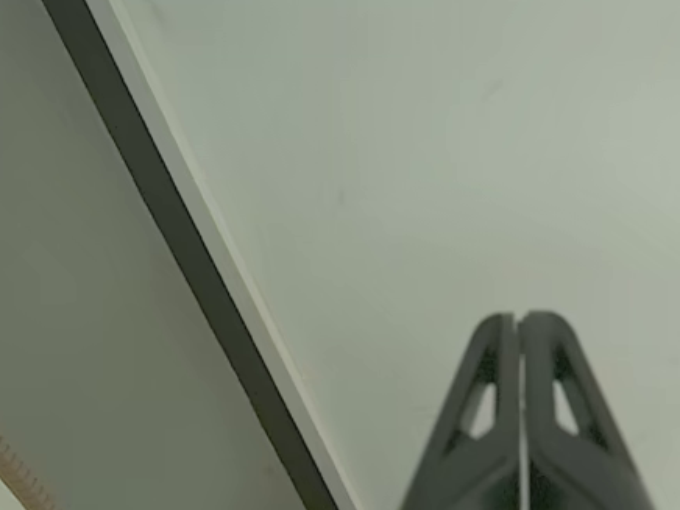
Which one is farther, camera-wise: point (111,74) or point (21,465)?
Point (111,74)
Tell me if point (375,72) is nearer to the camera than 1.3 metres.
Yes
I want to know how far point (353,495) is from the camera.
Around 0.959 metres
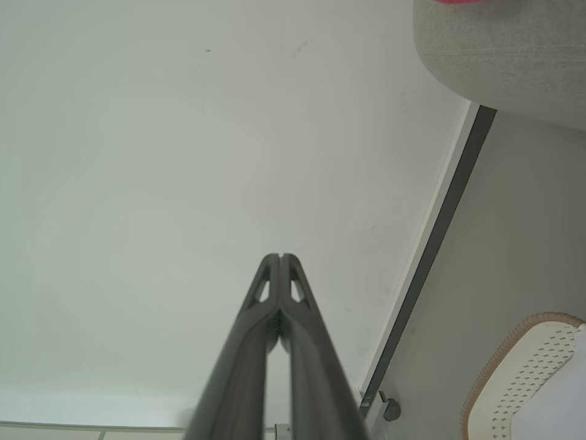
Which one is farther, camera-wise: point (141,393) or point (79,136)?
Point (141,393)
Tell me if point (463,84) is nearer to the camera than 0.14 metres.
No
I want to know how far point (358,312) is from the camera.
Around 0.878 metres
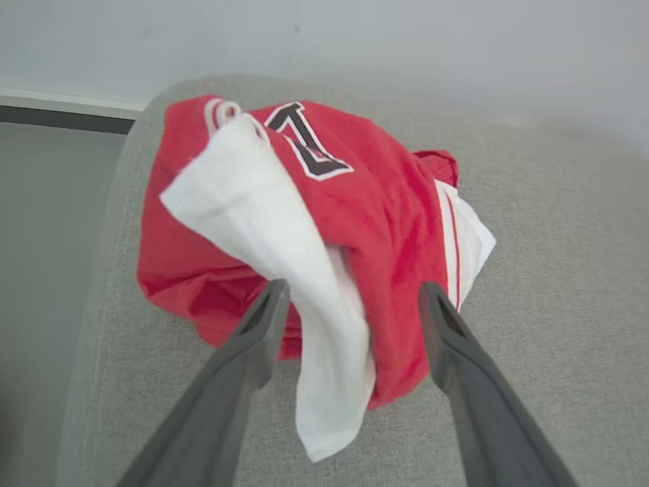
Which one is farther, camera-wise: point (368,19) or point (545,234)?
Point (368,19)
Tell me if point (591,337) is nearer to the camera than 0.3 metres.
Yes
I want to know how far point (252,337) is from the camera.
Around 0.084 metres
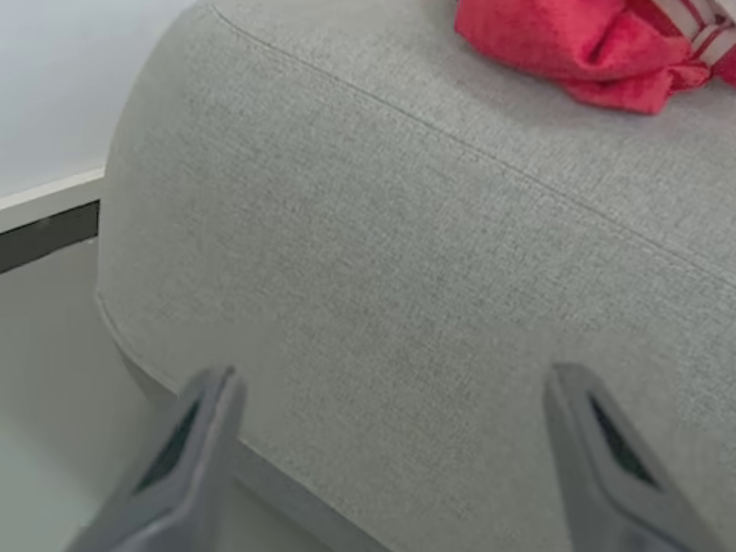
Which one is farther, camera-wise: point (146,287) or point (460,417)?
Point (146,287)
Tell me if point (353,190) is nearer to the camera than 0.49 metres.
Yes
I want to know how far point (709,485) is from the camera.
Around 0.300 metres
